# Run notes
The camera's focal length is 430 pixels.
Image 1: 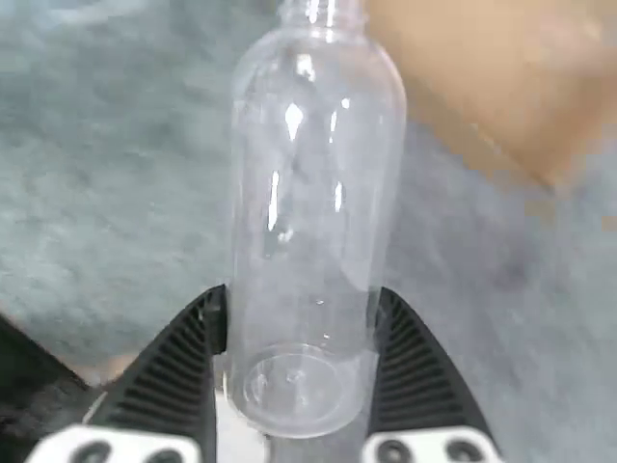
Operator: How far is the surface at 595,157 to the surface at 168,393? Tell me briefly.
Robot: Estimated: 25.0 centimeters.
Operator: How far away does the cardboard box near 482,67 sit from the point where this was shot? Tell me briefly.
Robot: I'd say 23.0 centimeters.
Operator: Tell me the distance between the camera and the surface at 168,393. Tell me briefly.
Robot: About 9.0 centimeters.
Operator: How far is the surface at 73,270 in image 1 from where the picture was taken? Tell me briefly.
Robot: Roughly 22.7 centimeters from the viewpoint.
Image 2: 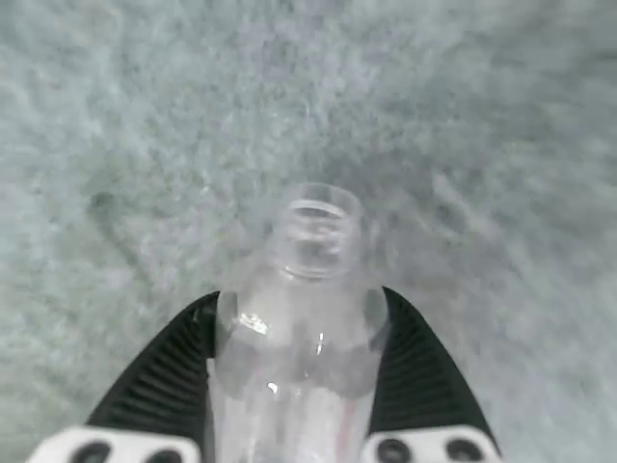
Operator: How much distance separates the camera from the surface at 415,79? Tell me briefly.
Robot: Around 11.6 centimeters.
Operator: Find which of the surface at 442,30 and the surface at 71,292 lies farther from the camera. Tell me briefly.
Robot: My answer is the surface at 71,292.
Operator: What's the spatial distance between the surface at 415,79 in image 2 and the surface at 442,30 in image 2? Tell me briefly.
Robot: approx 1.3 centimeters
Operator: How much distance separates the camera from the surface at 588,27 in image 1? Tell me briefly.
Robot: Estimated at 23.2 centimeters.
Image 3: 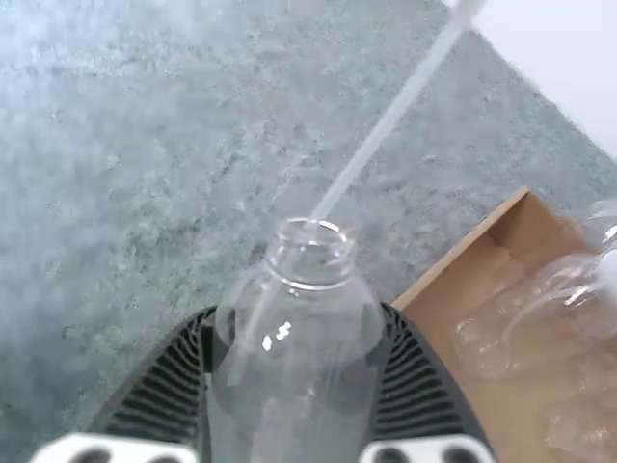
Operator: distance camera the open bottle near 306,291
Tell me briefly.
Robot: Estimated at 11.5 centimeters.
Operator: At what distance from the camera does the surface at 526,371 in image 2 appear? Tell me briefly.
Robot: It's about 15.9 centimeters away.
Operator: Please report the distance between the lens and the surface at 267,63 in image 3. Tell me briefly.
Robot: Somewhere near 36.1 centimeters.
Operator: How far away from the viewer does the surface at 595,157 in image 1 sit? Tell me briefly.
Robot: I'd say 24.2 centimeters.
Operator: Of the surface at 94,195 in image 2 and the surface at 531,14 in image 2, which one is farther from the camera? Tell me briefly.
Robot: The surface at 94,195 in image 2, by depth.
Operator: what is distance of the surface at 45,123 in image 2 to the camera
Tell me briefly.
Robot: 12.8 centimeters, roughly.
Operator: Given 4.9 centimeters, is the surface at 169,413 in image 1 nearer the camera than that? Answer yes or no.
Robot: no
